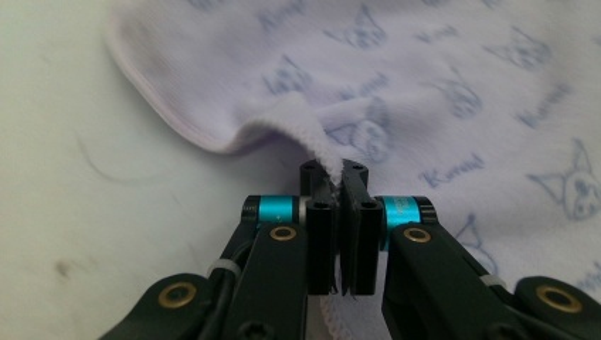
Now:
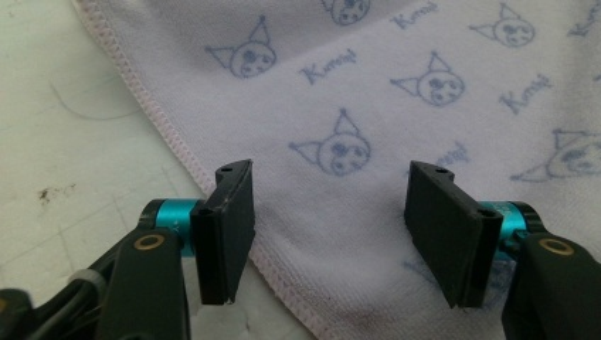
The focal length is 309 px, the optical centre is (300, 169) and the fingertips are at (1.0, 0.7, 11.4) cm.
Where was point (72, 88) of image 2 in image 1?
[99, 145]
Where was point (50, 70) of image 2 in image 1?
[79, 121]
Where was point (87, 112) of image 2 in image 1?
[111, 173]
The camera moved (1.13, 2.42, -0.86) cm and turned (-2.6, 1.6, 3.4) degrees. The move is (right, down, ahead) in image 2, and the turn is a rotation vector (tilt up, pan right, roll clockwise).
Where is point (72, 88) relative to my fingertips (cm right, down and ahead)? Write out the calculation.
Match in image 1: (99, 145)
Lens distortion: small
Without the rotation = (99, 145) rotated by (2.6, -1.6, -3.4) degrees = (84, 143)
Shift in y = 143 - 88 = 55 px
Pixels from centre = 143 - 169 = -26 px
Depth = (focal length × move down - pixels from centre × move ahead) / shift = (309 × 2.42 - (-26) × (-0.86)) / 55 = (747.78 - 22.36) / 55 = 725.42 / 55 = 13.2 cm
Right of the camera ≈ -9.9 cm
Down from the camera ≈ -3.5 cm
Offset = (right, down, depth) - fingertips = (-9.9, -3.5, 13.2) - (1.0, 0.7, 11.4) = (-10.9, -4.2, 1.8) cm
Between the fingers? no
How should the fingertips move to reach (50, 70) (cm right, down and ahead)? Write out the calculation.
Match in image 1: (79, 121)
Lens distortion: small
Without the rotation = (79, 121) rotated by (2.6, -1.6, -3.4) degrees = (61, 119)
Shift in y = 119 - 70 = 49 px
Pixels from centre = 119 - 169 = -50 px
Depth = (focal length × move down - pixels from centre × move ahead) / shift = (309 × 2.42 - (-50) × (-0.86)) / 49 = (747.78 - 43) / 49 = 704.78 / 49 = 14.4 cm
Right of the camera ≈ -11.8 cm
Down from the camera ≈ -4.7 cm
Offset = (right, down, depth) - fingertips = (-11.8, -4.7, 14.4) - (1.0, 0.7, 11.4) = (-12.8, -5.4, 3.0) cm
Between the fingers? no
